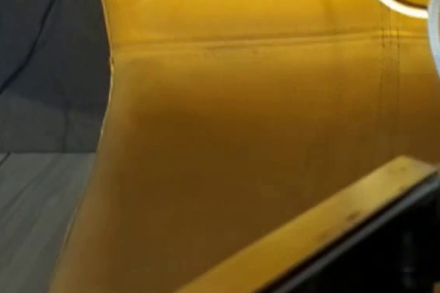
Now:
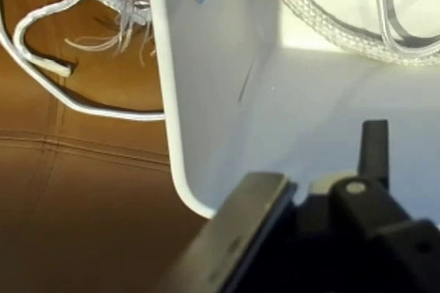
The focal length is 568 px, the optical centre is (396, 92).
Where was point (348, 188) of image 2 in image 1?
on the gripper
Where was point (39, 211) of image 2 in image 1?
[405, 105]
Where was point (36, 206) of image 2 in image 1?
[399, 101]
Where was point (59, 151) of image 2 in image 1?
[398, 43]
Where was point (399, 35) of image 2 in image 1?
out of view
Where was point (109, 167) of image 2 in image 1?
out of view
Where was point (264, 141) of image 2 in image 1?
out of view
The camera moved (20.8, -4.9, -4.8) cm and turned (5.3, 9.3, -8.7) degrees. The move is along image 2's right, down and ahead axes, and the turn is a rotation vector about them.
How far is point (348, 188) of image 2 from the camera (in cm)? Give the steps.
Same point in image 1: it moves with the camera, so can't triangulate
Estimated depth ≈ 11.9 cm
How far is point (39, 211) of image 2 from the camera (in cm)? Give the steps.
Same point in image 1: (405, 105)
Lens distortion: small
Corrected for the turn = (405, 105) rotated by (-5.3, -9.3, 8.7) degrees = (306, 152)
Disparity in x = 306 - 39 = 267 px
Pixels from centre = 306 - 396 = -90 px
Depth = (focal length * move right - pixels from centre * move ahead) / disparity = (568 * 20.8 - (-90) * (-4.8)) / 267 = (11814.4 - 432) / 267 = 11382.4 / 267 = 42.6 cm
